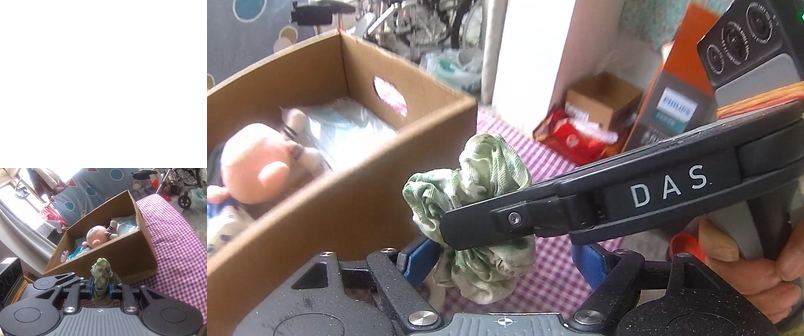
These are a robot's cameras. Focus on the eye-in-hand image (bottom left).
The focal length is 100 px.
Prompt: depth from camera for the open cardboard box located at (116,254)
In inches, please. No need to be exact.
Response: 8

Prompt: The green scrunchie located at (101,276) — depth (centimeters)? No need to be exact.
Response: 12

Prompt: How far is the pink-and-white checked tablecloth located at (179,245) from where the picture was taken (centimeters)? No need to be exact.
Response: 22

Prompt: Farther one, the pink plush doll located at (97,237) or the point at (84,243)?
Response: point at (84,243)

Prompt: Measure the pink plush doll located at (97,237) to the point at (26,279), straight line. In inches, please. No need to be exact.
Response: 32

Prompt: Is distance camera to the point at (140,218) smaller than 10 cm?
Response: No

